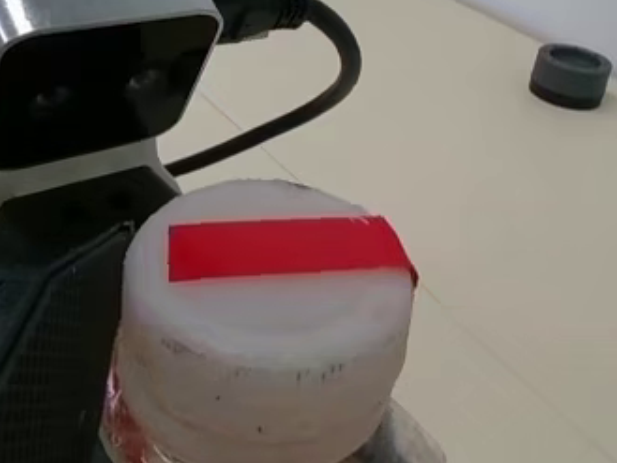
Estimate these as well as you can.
* **measured depth of the cap at x=263, y=313:** 9 centimeters
* **nearer of pixel x=141, y=23 and pixel x=83, y=418:** Pixel x=83, y=418
* **pixel x=2, y=387 distance from viewpoint:** 6 centimeters
* **pixel x=246, y=282 distance from viewpoint:** 10 centimeters
